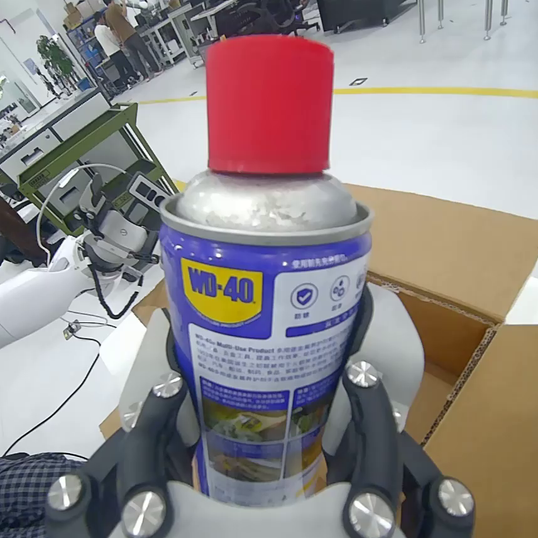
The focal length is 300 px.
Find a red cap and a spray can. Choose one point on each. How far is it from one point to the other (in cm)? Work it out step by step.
Red cap: at (268, 85), depth: about 6.3 cm
Spray can: at (265, 241), depth: about 6.7 cm
Offset in the image plane: about 3.3 cm
Depth offset = 6.7 - 6.3 = 0.4 cm
Total distance = sqrt(offset in the image plane^2 + depth offset^2) = sqrt(3.3^2 + 0.4^2) = 3.3 cm
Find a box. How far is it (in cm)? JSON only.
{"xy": [533, 414], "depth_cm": 19.1}
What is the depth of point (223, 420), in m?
0.092
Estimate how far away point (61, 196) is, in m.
1.638
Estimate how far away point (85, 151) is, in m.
1.450
